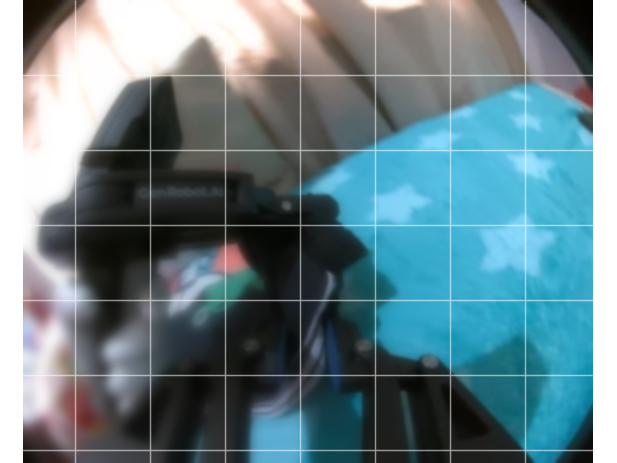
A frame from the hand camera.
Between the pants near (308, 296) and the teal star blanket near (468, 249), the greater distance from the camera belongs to the teal star blanket.
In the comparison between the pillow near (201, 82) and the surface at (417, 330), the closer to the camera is the surface at (417, 330).
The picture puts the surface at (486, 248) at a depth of 11.0 cm.
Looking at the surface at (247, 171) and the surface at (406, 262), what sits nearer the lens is the surface at (406, 262).
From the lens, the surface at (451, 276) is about 11.9 cm away.
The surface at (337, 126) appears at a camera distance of 28.9 cm.
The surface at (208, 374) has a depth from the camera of 6.2 cm.
